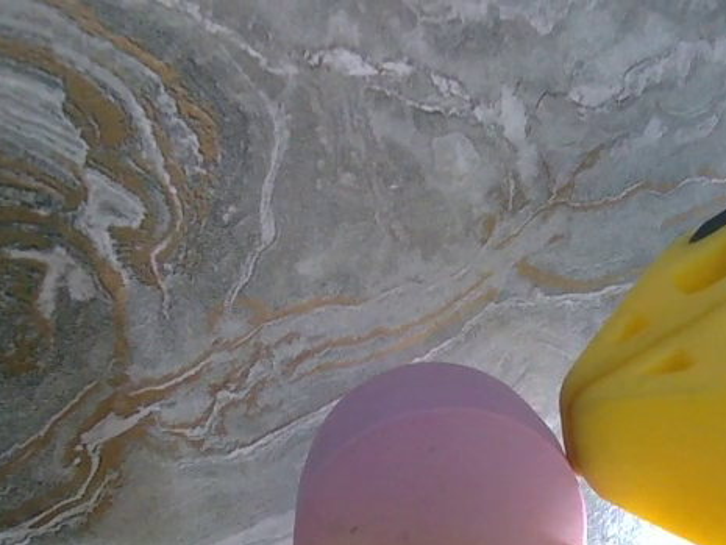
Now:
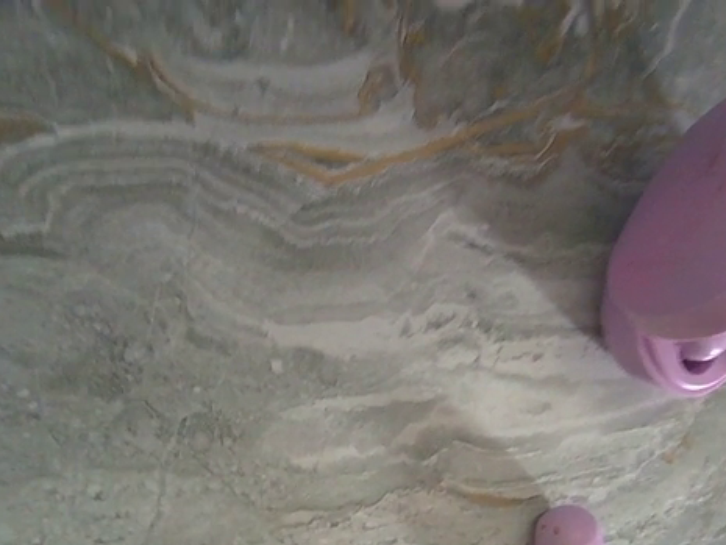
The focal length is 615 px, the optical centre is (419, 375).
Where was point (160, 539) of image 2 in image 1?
out of view
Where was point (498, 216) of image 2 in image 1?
out of view
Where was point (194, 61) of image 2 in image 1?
out of view
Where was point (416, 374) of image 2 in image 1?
out of view
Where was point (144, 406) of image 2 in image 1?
out of view
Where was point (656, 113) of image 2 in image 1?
[276, 332]
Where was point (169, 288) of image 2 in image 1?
out of view
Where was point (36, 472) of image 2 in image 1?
out of view
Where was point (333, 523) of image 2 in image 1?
out of view
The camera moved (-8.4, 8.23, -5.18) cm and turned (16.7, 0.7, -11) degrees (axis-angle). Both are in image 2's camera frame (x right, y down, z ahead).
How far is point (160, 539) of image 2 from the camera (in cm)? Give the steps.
Match in image 1: out of view, so can't triangulate
Depth ≈ 11.0 cm
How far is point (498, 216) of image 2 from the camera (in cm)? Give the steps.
Match in image 1: out of view, so can't triangulate
Depth ≈ 13.3 cm
